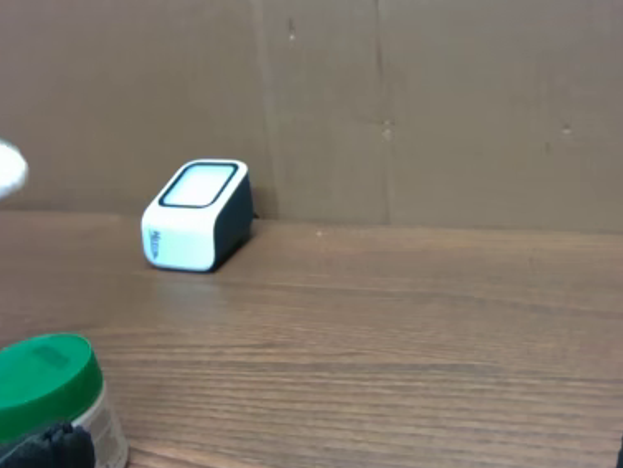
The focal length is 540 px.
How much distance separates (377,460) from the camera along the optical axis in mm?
320

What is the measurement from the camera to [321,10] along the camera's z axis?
1.910 ft

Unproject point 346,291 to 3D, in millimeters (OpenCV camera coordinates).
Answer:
(34, 56, 513)

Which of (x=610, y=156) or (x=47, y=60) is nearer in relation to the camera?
(x=610, y=156)

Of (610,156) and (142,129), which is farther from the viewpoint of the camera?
(142,129)

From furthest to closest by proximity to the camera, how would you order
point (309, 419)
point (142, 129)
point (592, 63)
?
point (142, 129)
point (592, 63)
point (309, 419)

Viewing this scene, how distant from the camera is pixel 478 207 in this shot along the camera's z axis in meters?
0.605

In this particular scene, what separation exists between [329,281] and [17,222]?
0.516 meters

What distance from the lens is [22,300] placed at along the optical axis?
1.882ft

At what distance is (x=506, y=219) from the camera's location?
1.961 feet

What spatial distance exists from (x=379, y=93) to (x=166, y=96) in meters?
0.276

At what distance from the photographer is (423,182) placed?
24.26 inches

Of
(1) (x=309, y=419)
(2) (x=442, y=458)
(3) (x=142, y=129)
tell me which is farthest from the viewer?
(3) (x=142, y=129)

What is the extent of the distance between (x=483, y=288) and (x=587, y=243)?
0.151 metres

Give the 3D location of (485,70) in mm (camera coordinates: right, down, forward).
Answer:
(180, -169, 544)

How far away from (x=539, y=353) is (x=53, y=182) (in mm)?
723

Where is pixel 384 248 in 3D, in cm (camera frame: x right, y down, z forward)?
(8.2, 1.7, 58.9)

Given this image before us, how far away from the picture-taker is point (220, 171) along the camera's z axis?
0.625 meters

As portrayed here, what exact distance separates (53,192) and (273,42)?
0.434m

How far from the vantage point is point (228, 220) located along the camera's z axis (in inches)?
23.26

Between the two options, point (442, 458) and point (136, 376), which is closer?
point (442, 458)

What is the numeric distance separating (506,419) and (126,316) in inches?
13.93

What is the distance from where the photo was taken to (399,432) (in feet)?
1.112
